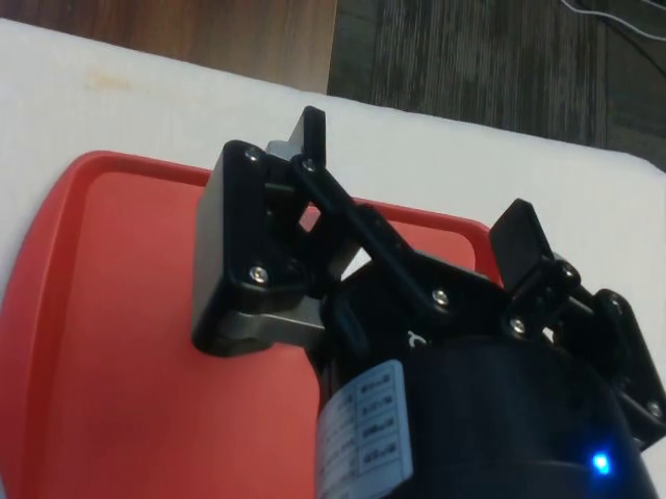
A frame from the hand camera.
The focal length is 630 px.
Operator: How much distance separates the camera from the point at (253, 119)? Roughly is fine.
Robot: approximately 51 centimetres
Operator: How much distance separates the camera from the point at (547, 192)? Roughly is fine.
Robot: approximately 60 centimetres
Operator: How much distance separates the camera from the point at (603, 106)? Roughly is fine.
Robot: approximately 163 centimetres
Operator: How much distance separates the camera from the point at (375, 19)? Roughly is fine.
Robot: approximately 145 centimetres
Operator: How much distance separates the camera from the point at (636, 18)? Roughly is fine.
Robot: approximately 171 centimetres
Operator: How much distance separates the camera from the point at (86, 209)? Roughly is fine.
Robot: approximately 46 centimetres
